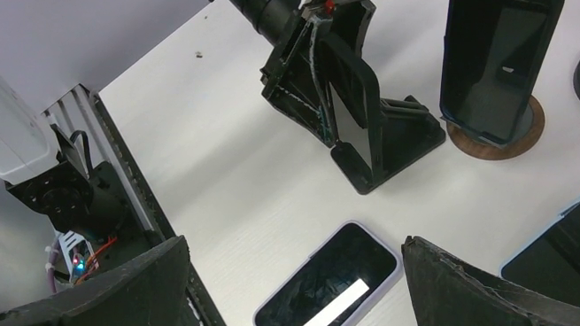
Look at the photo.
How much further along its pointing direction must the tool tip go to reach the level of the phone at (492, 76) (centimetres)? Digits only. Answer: 18.7
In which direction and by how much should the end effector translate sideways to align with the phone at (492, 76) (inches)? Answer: 6.1 right
